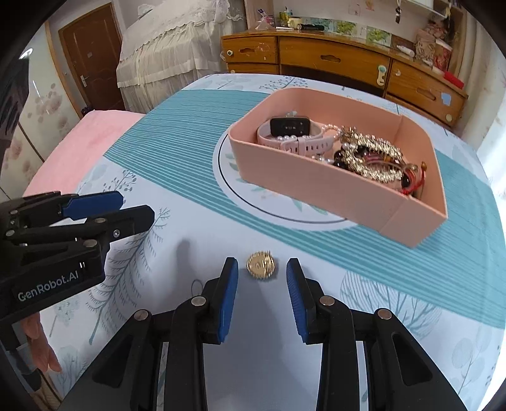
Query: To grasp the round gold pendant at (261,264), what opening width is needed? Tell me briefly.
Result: Maybe 1.9 centimeters.
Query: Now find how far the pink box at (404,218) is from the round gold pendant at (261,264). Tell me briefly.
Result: Straight line: 10.7 centimeters.
